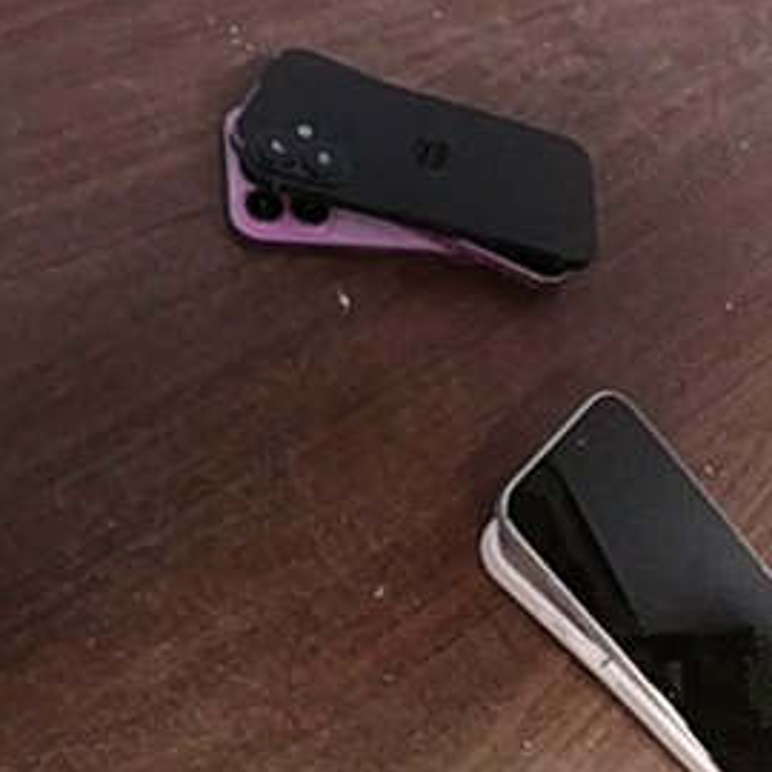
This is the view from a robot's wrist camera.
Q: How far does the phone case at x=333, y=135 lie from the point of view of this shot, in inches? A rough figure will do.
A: 15in
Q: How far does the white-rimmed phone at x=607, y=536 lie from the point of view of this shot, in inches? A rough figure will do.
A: 12in
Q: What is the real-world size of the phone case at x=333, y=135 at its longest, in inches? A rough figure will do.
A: 6in
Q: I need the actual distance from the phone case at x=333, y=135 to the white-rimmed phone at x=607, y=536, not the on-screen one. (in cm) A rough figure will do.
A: 18cm
